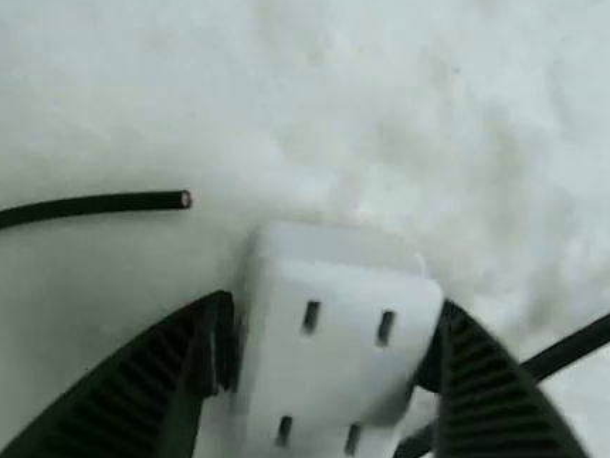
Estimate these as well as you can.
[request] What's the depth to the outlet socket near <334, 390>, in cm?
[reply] 11.7 centimetres
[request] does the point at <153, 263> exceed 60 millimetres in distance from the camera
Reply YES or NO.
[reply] YES
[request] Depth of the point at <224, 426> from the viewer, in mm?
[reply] 144 millimetres
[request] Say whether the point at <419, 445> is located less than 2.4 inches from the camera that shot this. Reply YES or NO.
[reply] NO
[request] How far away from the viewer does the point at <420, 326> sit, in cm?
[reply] 11.6 centimetres
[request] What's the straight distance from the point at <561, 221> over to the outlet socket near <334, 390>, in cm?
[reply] 5.4 centimetres
